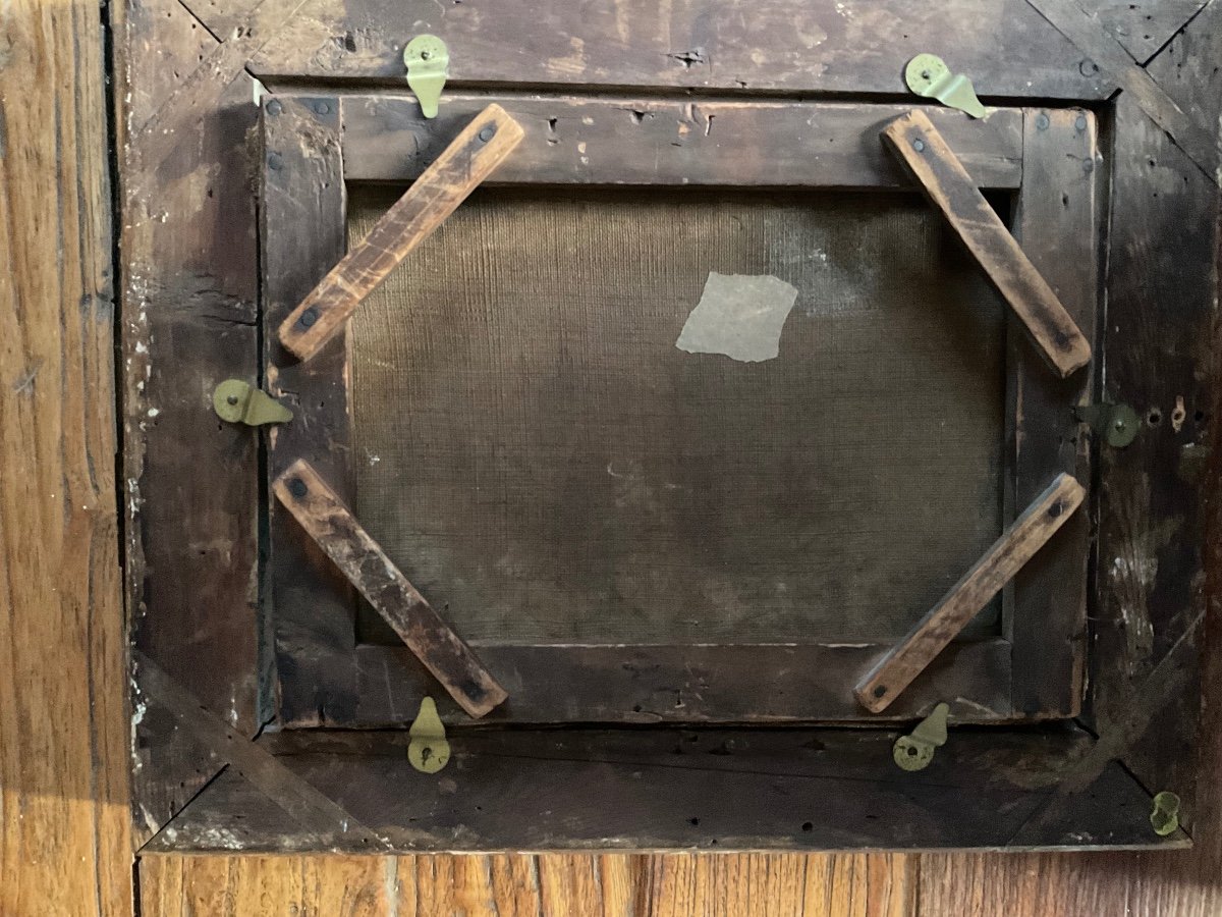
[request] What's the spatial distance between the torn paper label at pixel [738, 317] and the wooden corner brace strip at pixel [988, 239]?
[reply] 12.2 centimetres.
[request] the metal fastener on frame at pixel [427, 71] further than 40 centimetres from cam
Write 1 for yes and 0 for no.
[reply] 1
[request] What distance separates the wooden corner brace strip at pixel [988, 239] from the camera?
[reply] 60.5 centimetres.
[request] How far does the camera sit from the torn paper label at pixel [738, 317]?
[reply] 62.3 centimetres.
